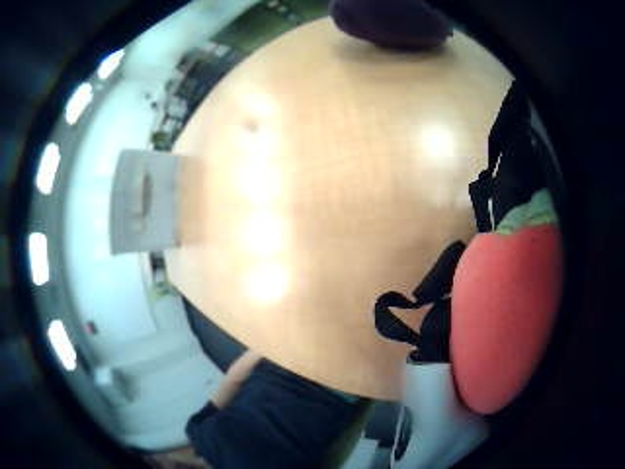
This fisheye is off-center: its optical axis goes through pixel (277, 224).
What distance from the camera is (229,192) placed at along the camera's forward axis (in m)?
0.178

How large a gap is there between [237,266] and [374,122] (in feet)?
0.632

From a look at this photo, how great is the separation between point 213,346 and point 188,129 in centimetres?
267.8

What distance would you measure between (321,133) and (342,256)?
96 millimetres

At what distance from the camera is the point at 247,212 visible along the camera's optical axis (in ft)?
0.523

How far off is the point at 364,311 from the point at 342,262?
0.134 feet

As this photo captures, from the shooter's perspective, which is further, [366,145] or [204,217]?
[204,217]

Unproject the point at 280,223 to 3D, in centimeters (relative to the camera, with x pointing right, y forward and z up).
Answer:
(0.2, 13.3, 0.1)

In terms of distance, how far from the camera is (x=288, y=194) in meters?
0.127

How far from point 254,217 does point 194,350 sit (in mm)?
3368

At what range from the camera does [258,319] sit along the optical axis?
158mm

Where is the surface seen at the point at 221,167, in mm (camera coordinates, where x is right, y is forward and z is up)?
(-76, 189, 78)

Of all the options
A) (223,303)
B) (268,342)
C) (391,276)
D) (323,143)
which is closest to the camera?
(391,276)

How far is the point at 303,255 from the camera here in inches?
4.74

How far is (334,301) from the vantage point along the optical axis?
10.5 cm

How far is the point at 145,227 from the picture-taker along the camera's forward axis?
0.242 meters

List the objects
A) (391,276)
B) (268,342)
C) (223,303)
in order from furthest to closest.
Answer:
(223,303), (268,342), (391,276)

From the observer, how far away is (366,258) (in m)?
0.091

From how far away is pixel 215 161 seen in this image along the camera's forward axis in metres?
0.200

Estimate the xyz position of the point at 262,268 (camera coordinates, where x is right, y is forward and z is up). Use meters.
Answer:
(-0.015, 0.149, -0.045)

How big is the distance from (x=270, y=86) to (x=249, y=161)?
0.313 feet

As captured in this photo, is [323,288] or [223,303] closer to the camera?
[323,288]

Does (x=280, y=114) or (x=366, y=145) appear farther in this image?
(x=280, y=114)
